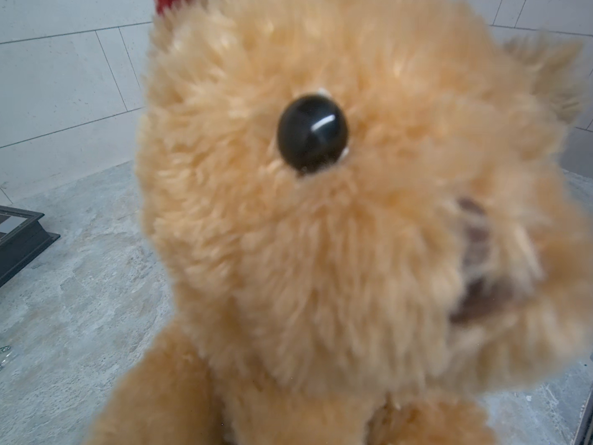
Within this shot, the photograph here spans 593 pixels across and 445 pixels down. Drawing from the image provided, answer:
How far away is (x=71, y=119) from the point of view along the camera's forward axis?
508 millimetres

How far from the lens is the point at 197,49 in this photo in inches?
2.56

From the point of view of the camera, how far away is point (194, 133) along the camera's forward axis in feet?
0.204

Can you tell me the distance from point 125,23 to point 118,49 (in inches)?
1.66

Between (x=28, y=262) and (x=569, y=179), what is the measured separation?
0.834 metres

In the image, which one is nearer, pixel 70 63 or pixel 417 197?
pixel 417 197

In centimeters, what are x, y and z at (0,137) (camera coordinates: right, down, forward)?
(-47.5, -12.9, 45.6)

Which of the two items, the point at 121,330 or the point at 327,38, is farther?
the point at 121,330

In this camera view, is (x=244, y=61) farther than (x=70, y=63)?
No

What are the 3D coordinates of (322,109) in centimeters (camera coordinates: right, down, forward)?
(0.5, -2.0, 5.5)

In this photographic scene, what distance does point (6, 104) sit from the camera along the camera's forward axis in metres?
0.447

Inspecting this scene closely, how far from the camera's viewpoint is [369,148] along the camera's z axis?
0.054m

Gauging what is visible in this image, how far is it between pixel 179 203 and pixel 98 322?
0.322m

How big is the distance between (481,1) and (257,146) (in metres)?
0.726

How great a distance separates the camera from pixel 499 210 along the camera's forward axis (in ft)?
0.151

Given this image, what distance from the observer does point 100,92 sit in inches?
20.54

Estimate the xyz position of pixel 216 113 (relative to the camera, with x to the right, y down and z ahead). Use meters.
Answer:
(-0.017, -0.021, 0.061)

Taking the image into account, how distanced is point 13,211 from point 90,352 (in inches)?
10.05

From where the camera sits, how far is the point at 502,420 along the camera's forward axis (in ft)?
0.739

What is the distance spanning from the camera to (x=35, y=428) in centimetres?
22.5

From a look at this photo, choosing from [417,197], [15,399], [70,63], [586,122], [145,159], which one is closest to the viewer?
[417,197]

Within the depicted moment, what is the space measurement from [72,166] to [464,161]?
0.668 meters

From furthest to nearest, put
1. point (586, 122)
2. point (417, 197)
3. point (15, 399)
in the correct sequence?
point (586, 122) → point (15, 399) → point (417, 197)
